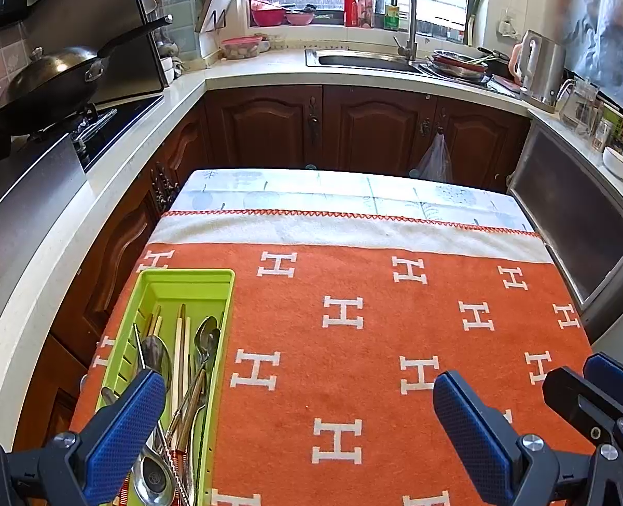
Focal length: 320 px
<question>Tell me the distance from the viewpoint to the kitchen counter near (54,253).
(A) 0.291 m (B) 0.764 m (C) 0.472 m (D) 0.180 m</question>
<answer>A</answer>
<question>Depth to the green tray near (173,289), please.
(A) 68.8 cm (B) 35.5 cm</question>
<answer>B</answer>
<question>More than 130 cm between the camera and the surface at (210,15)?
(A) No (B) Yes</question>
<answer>A</answer>
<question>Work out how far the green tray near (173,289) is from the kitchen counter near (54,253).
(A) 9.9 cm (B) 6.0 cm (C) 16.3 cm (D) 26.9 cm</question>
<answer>C</answer>
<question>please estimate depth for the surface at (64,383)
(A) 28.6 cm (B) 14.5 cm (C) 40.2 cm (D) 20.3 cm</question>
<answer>A</answer>
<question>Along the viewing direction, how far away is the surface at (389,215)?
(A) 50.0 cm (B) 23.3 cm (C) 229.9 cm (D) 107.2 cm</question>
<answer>A</answer>
